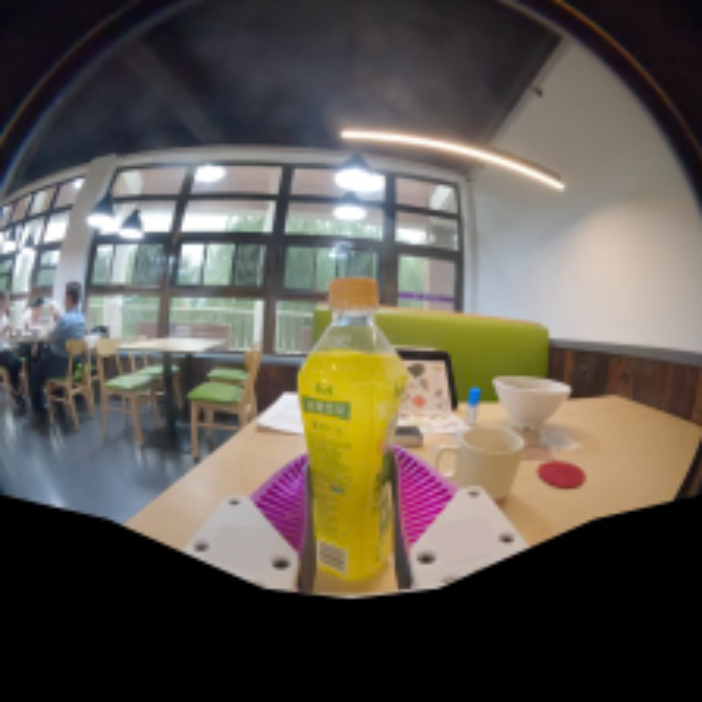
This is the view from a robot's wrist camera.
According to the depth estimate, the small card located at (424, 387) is 0.696 m from the camera.
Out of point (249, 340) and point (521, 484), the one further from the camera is point (249, 340).
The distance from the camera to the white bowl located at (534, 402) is 0.451 m.
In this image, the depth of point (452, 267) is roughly 3.267 m.
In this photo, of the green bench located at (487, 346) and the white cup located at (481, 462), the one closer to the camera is the white cup.
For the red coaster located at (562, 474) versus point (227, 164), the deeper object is point (227, 164).
